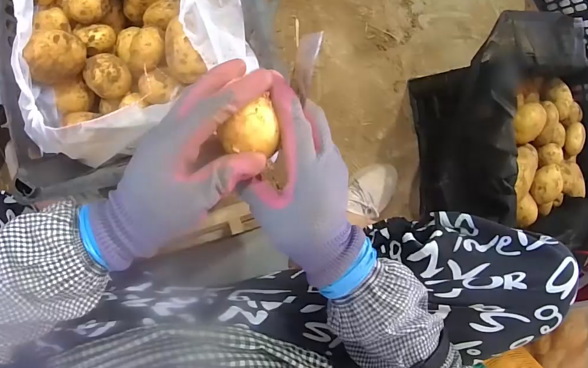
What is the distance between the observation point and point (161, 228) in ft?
0.77

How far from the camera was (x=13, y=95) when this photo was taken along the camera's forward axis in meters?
0.32

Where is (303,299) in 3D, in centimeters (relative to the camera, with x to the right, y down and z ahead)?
(1.5, 13.0, 40.0)

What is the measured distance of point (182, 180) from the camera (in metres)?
0.23

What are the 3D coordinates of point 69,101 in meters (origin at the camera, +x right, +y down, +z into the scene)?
(-0.321, -0.119, 0.440)

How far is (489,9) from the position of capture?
827 mm

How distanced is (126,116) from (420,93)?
609 mm

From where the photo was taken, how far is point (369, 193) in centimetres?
68.4

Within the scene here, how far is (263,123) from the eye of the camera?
9.49 inches

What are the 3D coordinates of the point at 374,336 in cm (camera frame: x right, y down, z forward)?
(7.5, 12.9, 28.7)

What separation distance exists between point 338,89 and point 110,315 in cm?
55.9

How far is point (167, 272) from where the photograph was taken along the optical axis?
473 mm

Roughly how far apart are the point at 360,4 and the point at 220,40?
1.410 ft

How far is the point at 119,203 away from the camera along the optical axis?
22.6 cm

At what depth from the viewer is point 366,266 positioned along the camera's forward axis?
12.02 inches

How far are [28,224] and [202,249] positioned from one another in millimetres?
288
